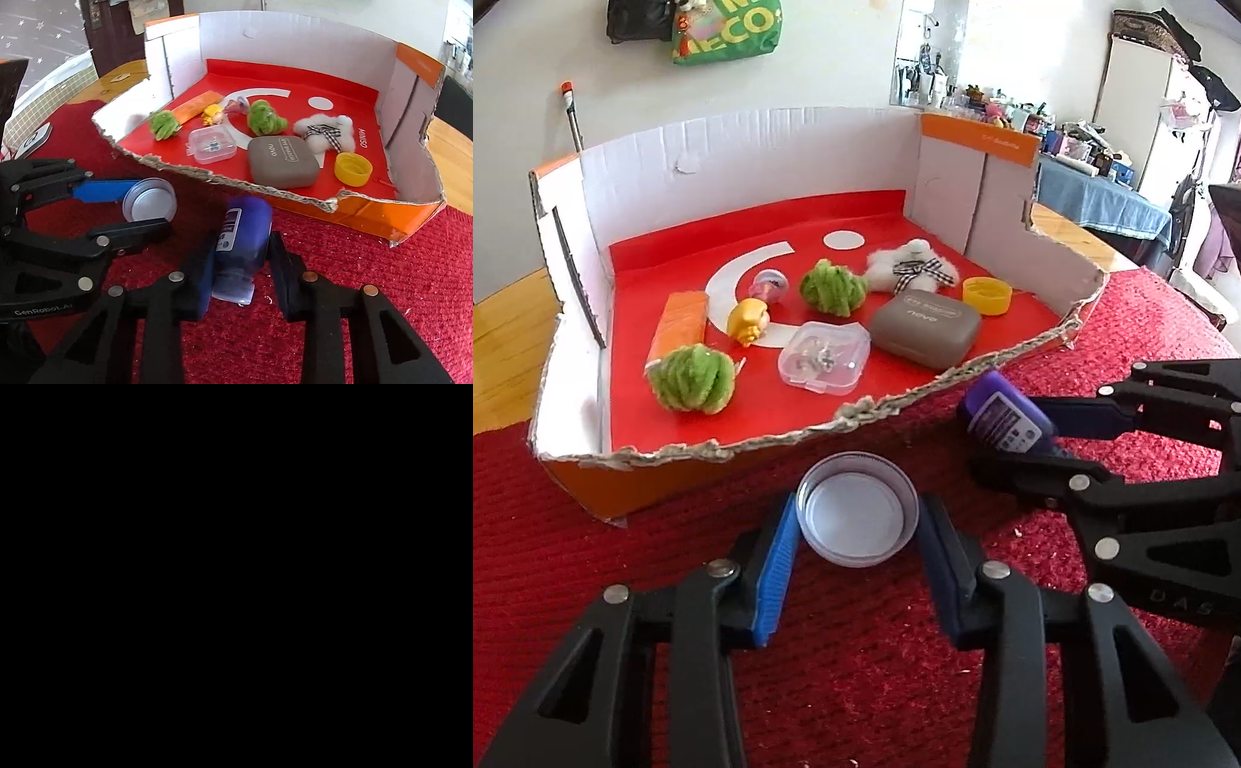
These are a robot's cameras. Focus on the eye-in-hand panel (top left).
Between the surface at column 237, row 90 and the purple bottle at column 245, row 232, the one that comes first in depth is the purple bottle at column 245, row 232.
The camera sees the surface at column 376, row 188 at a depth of 130mm.
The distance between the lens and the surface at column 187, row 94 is 242mm.
